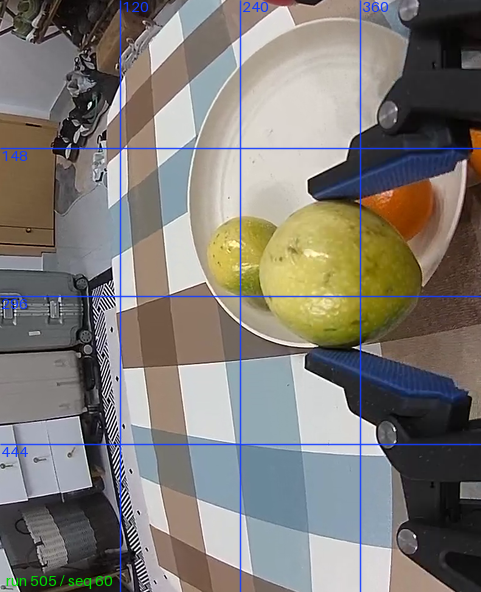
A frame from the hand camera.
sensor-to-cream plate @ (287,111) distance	23.0 cm
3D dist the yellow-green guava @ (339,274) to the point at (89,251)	162.0 cm
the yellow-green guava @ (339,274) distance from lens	10.0 cm
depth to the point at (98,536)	135.6 cm
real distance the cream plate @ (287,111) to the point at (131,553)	184.9 cm
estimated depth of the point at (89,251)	155.3 cm
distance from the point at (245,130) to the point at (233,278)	12.1 cm
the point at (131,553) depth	139.4 cm
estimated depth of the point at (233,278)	21.0 cm
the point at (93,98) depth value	141.3 cm
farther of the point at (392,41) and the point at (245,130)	the point at (245,130)
